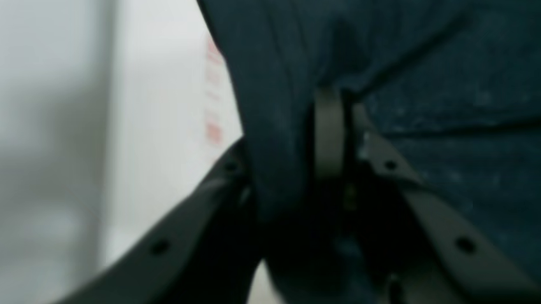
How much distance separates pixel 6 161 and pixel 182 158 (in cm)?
21.1

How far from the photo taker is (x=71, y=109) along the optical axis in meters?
0.52

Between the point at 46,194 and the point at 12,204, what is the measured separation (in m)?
0.04

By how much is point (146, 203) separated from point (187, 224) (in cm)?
42.2

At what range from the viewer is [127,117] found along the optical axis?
52.8cm

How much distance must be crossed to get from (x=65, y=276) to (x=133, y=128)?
23.2 cm

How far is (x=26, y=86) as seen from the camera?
47.6 cm

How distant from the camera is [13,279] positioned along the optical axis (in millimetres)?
490

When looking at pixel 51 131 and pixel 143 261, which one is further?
pixel 51 131

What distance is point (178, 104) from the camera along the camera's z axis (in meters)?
0.48

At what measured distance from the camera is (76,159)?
1.735ft

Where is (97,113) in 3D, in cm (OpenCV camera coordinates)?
(-25.3, -5.9, 54.7)

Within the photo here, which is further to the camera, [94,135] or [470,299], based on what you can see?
[94,135]

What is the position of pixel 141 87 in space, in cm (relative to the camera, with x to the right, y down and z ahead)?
(-18.4, -9.5, 52.8)

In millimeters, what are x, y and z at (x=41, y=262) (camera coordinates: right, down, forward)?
(-301, 146, 511)

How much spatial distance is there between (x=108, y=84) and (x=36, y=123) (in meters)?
0.11

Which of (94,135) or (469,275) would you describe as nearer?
(469,275)

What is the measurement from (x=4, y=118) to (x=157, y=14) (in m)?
0.24

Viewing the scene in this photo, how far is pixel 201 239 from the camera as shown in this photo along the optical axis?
0.07m

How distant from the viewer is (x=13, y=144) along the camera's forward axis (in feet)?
1.55

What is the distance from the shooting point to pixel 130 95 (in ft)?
1.76
